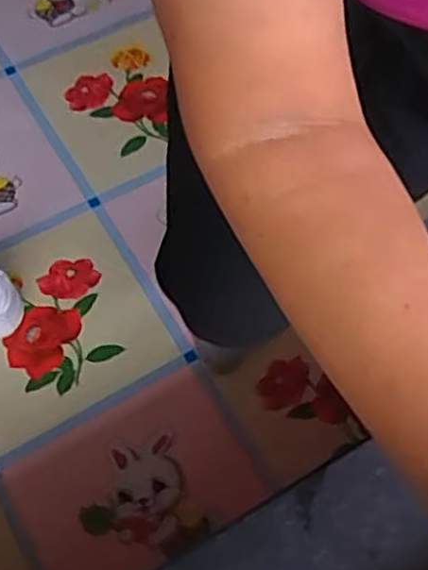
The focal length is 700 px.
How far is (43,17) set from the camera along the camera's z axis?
1097 mm

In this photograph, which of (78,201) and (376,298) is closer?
(376,298)

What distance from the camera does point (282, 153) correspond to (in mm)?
318

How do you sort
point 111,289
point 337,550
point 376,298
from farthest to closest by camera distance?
point 111,289 > point 337,550 > point 376,298

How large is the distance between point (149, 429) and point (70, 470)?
4.17 inches

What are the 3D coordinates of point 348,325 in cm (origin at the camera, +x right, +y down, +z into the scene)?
(5.9, 1.8, 30.5)

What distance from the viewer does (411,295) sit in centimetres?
30.1

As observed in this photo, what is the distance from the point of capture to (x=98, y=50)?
1083 millimetres

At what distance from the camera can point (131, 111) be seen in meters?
1.05

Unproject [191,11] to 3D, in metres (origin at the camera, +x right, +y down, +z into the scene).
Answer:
(-0.009, -0.109, 0.282)

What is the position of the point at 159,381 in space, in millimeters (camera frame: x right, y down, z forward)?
(-70, 124, 904)

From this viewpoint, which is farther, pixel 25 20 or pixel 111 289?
pixel 25 20

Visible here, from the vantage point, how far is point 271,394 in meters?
0.91

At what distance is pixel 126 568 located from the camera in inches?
31.87

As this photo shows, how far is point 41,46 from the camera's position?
108.3 cm

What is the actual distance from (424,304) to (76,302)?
70.1cm

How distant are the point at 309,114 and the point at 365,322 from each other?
3.85 inches

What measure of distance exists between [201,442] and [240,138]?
24.48 inches

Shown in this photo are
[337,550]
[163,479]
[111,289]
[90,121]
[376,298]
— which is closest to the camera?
[376,298]

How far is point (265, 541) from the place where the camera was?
562mm

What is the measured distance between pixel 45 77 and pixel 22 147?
118mm

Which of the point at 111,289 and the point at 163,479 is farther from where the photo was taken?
the point at 111,289
